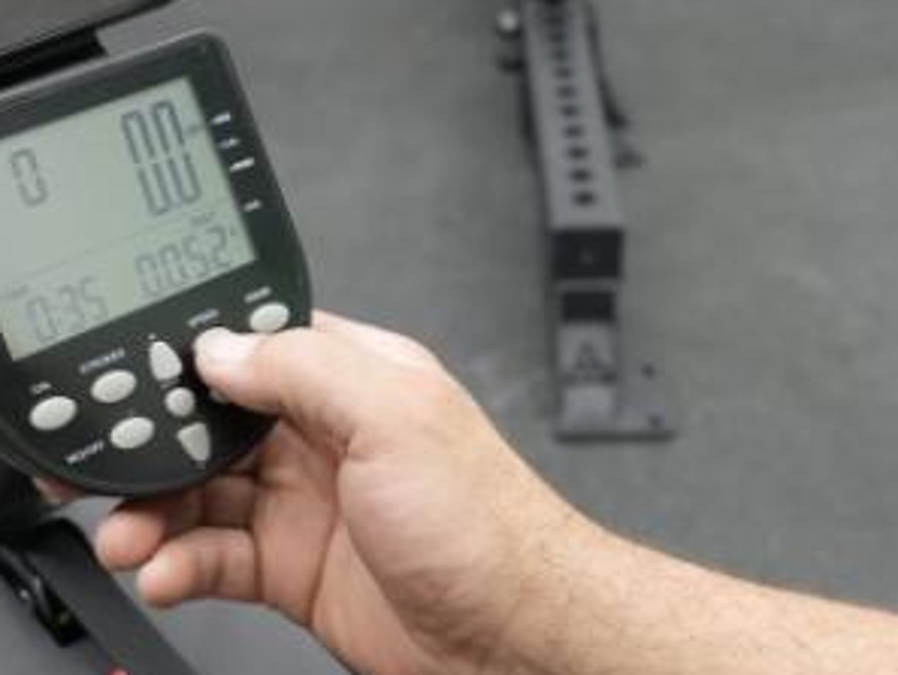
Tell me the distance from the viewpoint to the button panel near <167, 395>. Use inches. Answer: It's roughly 22.7 inches from the lens.
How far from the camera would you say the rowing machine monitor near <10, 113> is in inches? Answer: Estimated at 21.4 inches.
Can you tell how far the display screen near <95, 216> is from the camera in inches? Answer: I'd estimate 22.2 inches.
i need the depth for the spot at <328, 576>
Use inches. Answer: The camera is 24.5 inches from the spot at <328, 576>.
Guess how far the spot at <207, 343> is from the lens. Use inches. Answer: Somewhere near 22.7 inches.
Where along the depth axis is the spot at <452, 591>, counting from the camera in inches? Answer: Looks like 22.0 inches.
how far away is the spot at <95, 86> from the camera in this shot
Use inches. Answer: Roughly 21.9 inches.
